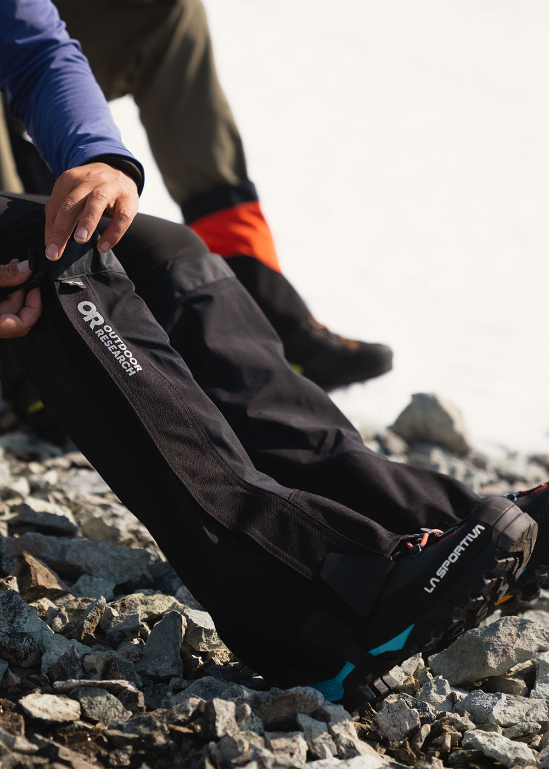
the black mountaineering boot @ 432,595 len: 27.2 centimetres
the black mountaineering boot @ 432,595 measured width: 10.4 centimetres
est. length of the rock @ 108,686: 9.0 centimetres
